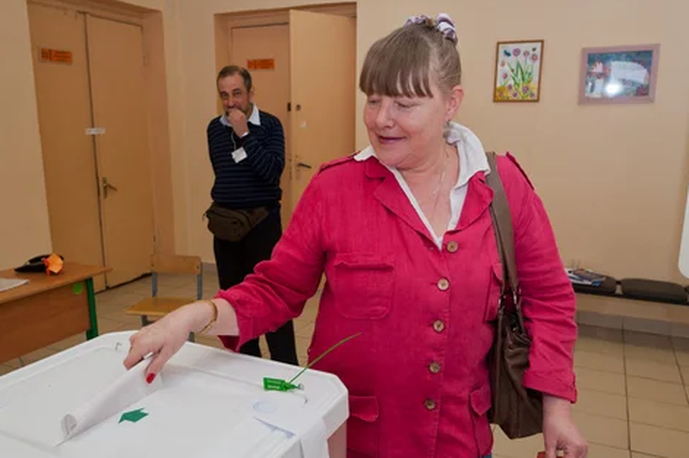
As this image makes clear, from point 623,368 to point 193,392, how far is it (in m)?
3.28

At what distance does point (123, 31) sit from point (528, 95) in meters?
3.36

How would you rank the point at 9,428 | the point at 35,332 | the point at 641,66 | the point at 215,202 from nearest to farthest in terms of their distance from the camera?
the point at 9,428 < the point at 35,332 < the point at 215,202 < the point at 641,66

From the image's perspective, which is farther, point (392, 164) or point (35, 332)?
point (35, 332)

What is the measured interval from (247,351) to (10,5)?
9.18ft

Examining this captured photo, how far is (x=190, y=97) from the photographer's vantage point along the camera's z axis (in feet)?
17.4

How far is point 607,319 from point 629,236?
62 centimetres

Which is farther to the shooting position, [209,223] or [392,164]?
[209,223]

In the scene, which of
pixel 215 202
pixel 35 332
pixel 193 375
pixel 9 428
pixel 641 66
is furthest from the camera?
pixel 641 66

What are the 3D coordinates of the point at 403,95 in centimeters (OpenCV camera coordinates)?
(10, -23, 103)

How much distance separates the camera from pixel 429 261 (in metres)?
1.04

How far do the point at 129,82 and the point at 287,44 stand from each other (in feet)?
4.64

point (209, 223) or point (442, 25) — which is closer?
point (442, 25)

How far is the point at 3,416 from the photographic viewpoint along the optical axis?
770 millimetres

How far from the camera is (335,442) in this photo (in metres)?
0.91

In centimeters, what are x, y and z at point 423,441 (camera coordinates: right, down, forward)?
(15, 40, 109)

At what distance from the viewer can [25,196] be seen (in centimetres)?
395

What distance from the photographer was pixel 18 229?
392cm

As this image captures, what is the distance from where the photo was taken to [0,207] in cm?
379

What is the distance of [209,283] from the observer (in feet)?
17.3

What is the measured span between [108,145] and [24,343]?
2.64 meters

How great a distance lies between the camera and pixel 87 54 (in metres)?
4.57

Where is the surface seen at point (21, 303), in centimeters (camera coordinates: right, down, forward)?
(-143, 33, 250)
